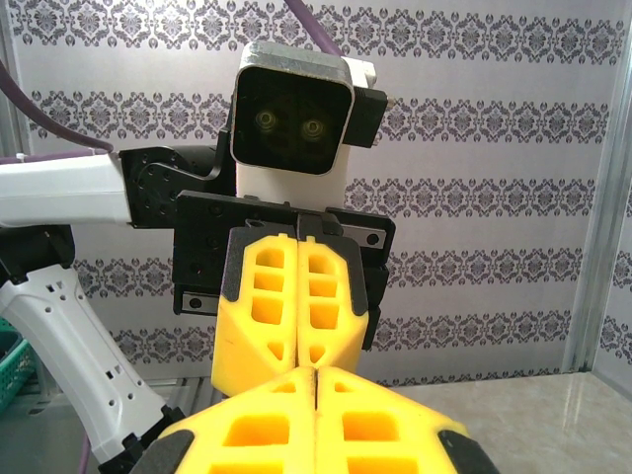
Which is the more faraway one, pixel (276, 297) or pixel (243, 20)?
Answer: pixel (243, 20)
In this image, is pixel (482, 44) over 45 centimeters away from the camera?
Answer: yes
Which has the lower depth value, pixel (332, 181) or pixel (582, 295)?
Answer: pixel (332, 181)
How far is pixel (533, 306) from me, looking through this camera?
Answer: approx. 78.8 centimeters
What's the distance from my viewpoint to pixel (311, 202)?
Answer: approx. 18.5 centimeters
